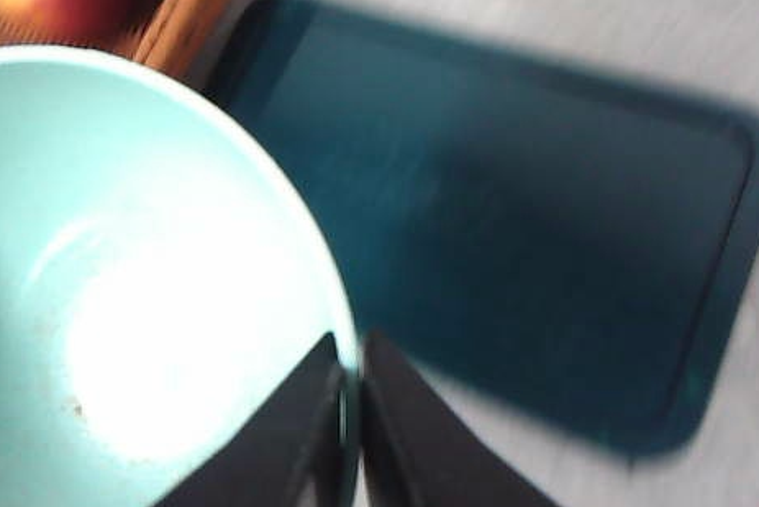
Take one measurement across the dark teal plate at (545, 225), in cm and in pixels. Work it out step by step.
Actual size ~ 15.3 cm
Edges: (422, 358), (522, 49)
Size in the image = sqrt((522 - 422)**2 + (358 - 49)**2) = 325 px
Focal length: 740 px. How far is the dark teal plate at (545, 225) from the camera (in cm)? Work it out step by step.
Depth = focal length * actual size / size in the image = 740 * 15.3 / 325 = 34.8 cm
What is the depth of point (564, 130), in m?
0.34
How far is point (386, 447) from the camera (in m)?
0.09
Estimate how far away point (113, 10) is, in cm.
37.7
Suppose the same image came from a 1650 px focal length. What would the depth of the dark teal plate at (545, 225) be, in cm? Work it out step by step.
Depth = focal length * actual size / size in the image = 1650 * 15.3 / 325 = 77.7 cm
